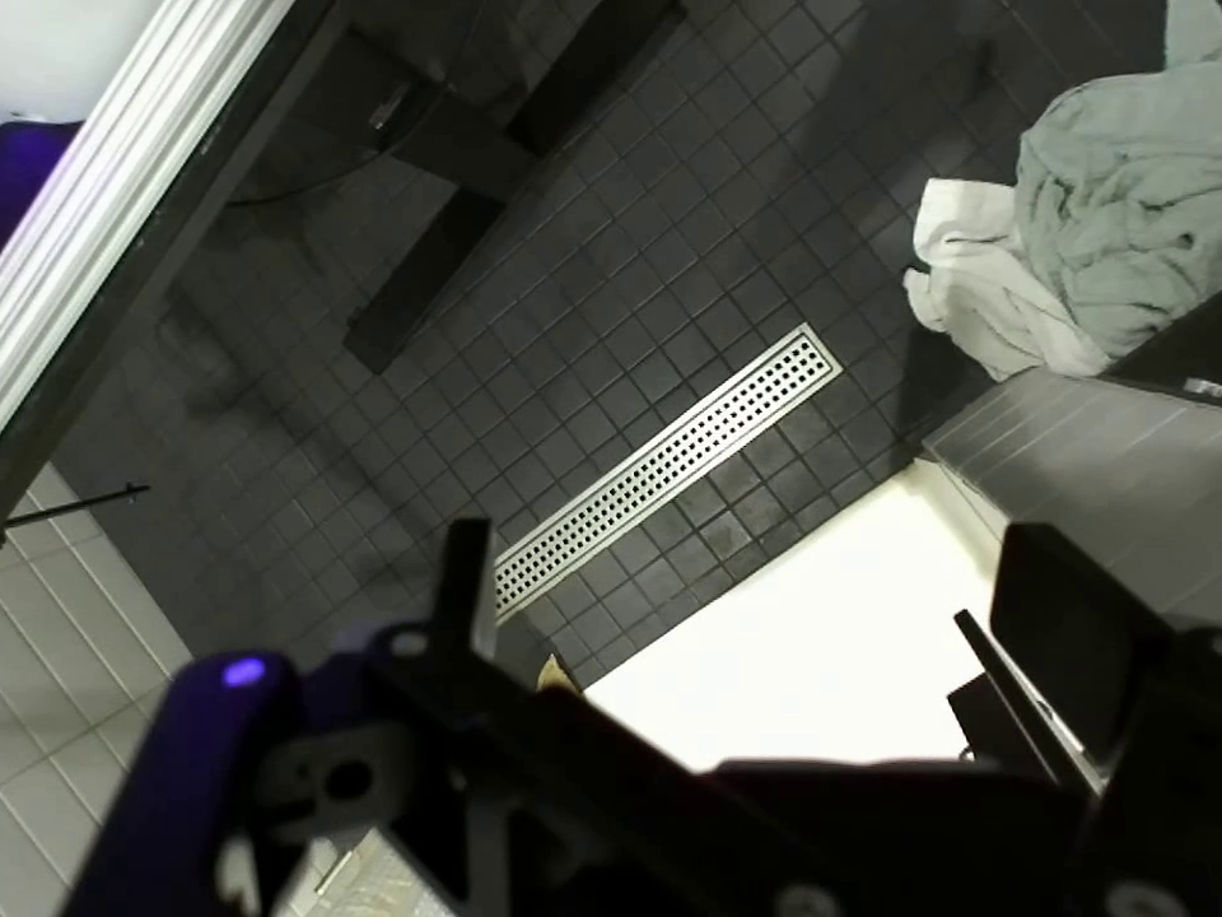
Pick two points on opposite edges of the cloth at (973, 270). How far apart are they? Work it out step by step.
True span: about 23.4 cm
Opposite edges: (926, 186), (1028, 367)
Span in pixels = sqrt((1028 - 926)^2 + (367 - 186)^2) = 208 px
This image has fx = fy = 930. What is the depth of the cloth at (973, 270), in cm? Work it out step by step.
Distance from the camera = focal length * true span / span in pixels = 930 * 23.4 / 208 = 104.6 cm
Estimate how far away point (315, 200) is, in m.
1.24
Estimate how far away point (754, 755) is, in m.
1.13
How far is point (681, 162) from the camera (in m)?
1.13
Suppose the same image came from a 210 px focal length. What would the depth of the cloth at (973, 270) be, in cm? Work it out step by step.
Distance from the camera = focal length * true span / span in pixels = 210 * 23.4 / 208 = 23.6 cm
